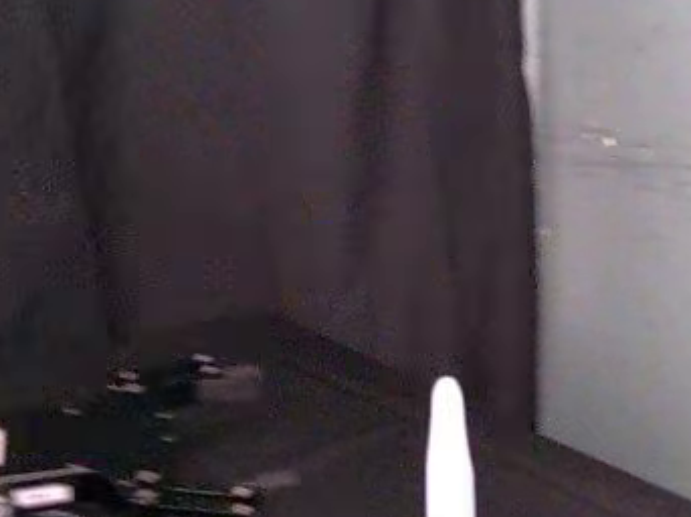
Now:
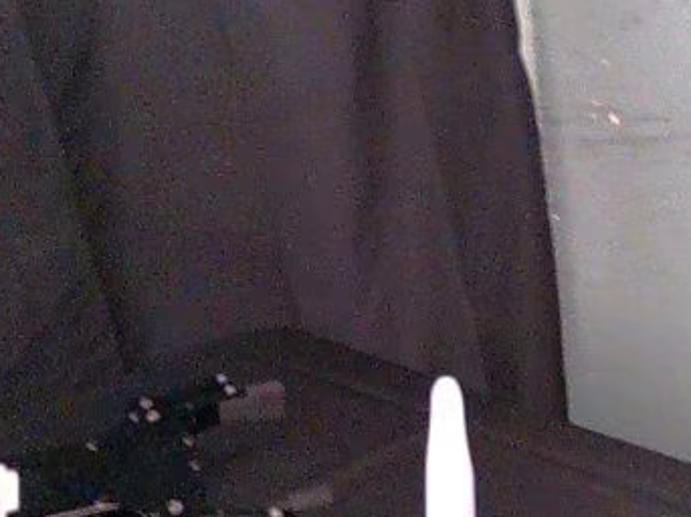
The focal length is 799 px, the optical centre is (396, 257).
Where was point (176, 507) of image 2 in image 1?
[149, 477]
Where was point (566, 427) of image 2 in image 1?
[534, 436]
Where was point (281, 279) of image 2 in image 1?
[270, 268]
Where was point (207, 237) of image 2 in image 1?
[200, 220]
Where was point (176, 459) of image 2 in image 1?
[150, 431]
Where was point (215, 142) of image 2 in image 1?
[217, 128]
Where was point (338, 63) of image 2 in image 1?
[344, 62]
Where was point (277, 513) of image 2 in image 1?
[247, 491]
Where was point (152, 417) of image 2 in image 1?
[131, 388]
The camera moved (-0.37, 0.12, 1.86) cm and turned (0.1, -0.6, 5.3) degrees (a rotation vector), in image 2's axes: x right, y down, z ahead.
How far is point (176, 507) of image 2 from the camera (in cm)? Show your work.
Same point in image 1: (149, 477)
Lens distortion: small
Corrected for the turn = (149, 477) rotated by (-0.1, 0.6, -5.3) degrees = (179, 499)
Parallax in y = 499 - 507 = -8 px, too small to triangulate
Depth by eye ~ 34.2 cm
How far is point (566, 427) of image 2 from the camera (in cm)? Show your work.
Same point in image 1: (534, 436)
Lens distortion: small
Corrected for the turn = (534, 436) rotated by (-0.1, 0.6, -5.3) degrees = (559, 424)
Parallax in x = 559 - 566 = -7 px, too small to triangulate
Depth by eye ~ 58.3 cm
